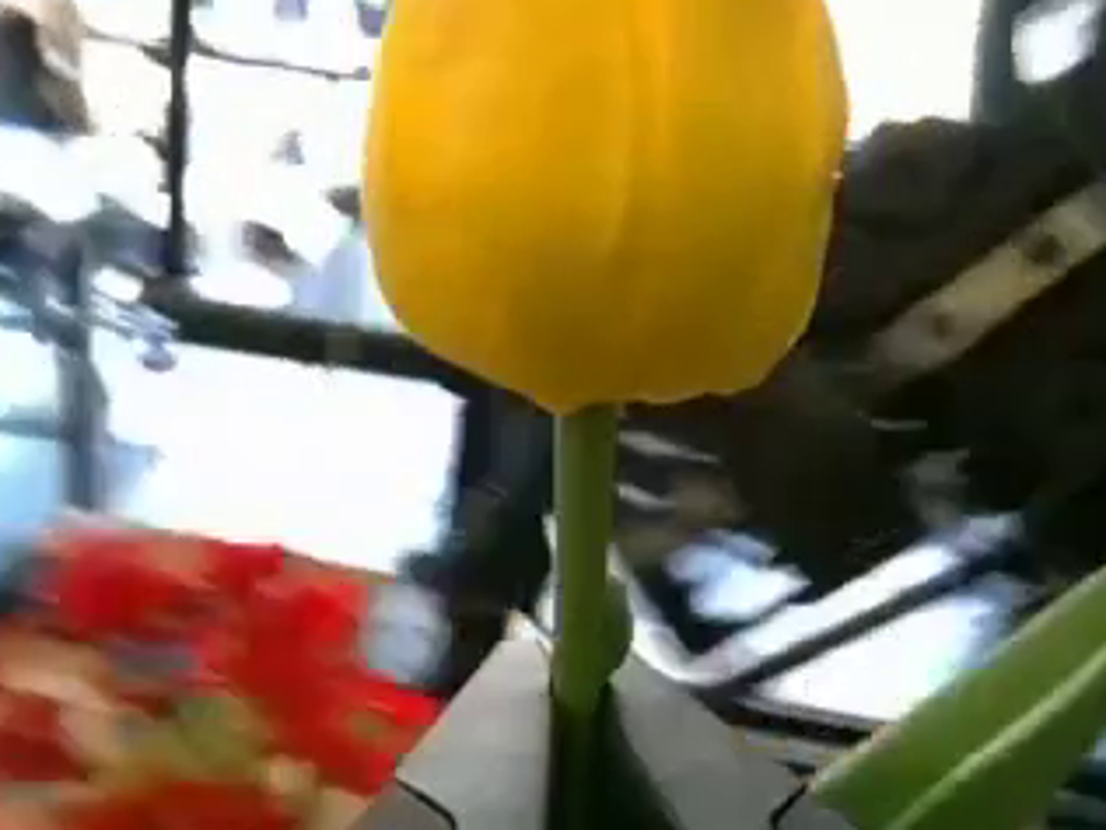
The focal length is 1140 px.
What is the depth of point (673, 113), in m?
0.08
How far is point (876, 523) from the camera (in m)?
0.20
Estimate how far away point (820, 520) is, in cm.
20.7
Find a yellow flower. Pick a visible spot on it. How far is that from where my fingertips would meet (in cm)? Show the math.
Where the fingertips would meet: at (567, 697), depth ≈ 11.0 cm
Yellow flower: at (610, 96), depth ≈ 8.2 cm
Ahead = object depth - fingertip depth = 8.2 - 11.0 = -2.8 cm
Right of the fingertips ≈ 0.1 cm
Down from the fingertips ≈ -4.8 cm
Distance = √(ahead² + right² + down²) = √((-2.8)² + 0.1² + (-4.8)²) = 5.6 cm
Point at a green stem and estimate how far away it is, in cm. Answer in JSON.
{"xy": [586, 604], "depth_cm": 9.4}
